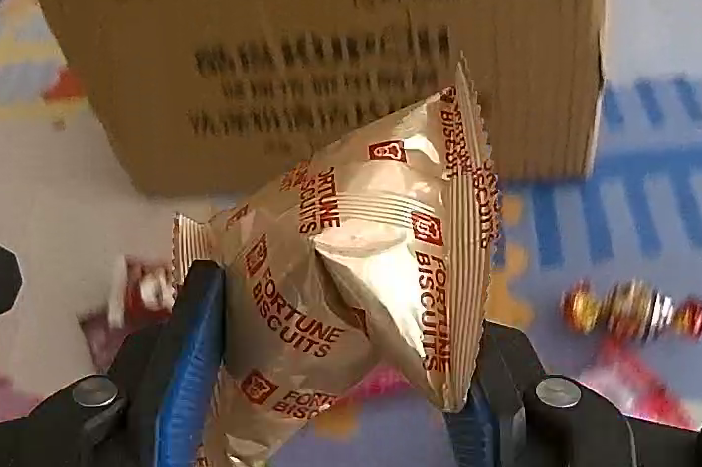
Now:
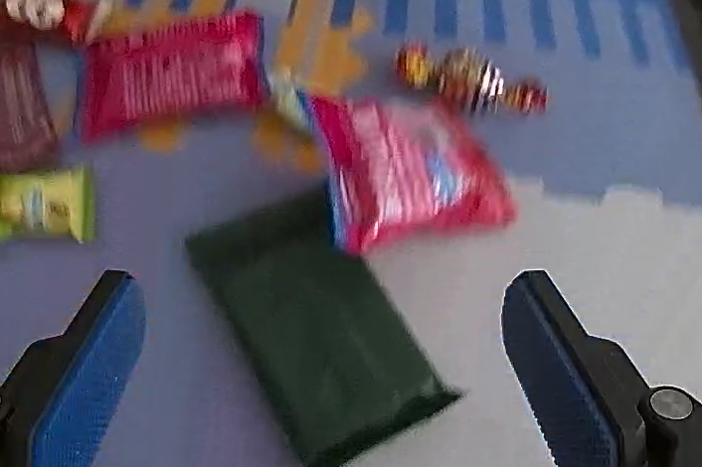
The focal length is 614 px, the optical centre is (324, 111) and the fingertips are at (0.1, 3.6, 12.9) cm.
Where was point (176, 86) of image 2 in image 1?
[342, 368]
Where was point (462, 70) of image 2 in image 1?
[631, 306]
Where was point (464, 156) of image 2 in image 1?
[651, 407]
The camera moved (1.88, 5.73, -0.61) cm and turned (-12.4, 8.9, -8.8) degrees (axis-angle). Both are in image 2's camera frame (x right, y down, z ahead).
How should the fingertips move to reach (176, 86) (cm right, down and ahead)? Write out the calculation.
Match in image 1: (342, 368)
Lens distortion: too large to triangulate
Estimated depth ≈ 23.0 cm
Right of the camera ≈ -5.7 cm
Down from the camera ≈ -1.0 cm
Offset = (right, down, depth) - fingertips = (-5.7, -1.0, 23.0) - (0.1, 3.6, 12.9) = (-5.8, -4.6, 10.1) cm
Would closing now pinch that exact spot? no
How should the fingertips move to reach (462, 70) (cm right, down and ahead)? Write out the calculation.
Match in image 1: (631, 306)
Lens distortion: too large to triangulate
Estimated depth ≈ 23.2 cm
Right of the camera = (x - centre x) * depth / focal length = (462 - 324) * 23.2 / 614 = 5.2 cm
Down from the camera = (y - centre y) * depth / focal length = (70 - 111) * 23.2 / 614 = -1.5 cm
Offset = (right, down, depth) - fingertips = (5.2, -1.5, 23.2) - (0.1, 3.6, 12.9) = (5.1, -5.1, 10.3) cm
Would closing now pinch that exact spot? no
